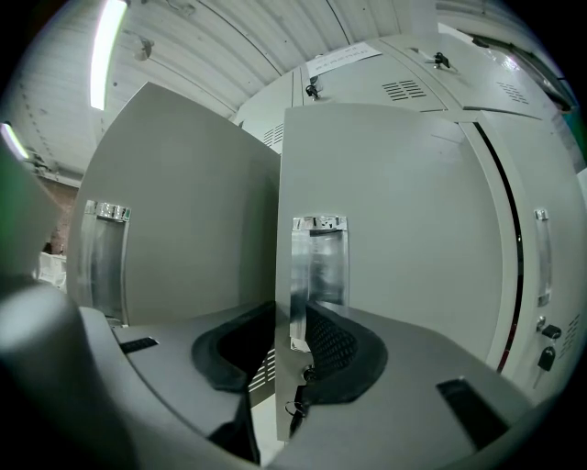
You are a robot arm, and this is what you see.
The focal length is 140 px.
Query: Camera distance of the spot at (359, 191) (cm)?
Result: 11.2 centimetres
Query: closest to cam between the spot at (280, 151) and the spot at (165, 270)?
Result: the spot at (165, 270)
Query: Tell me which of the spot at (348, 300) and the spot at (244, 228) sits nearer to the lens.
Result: the spot at (348, 300)
